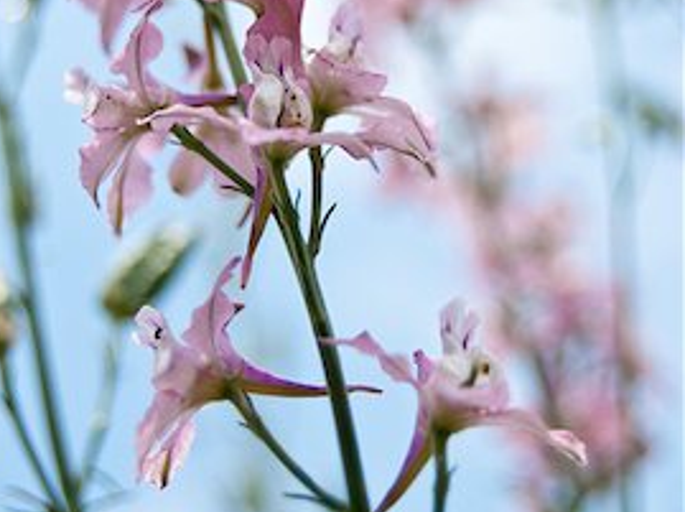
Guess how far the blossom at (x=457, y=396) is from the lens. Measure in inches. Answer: 12.0 inches
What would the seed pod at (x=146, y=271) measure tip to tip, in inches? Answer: 0.7 inches
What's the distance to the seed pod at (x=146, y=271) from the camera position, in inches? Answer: 16.1 inches
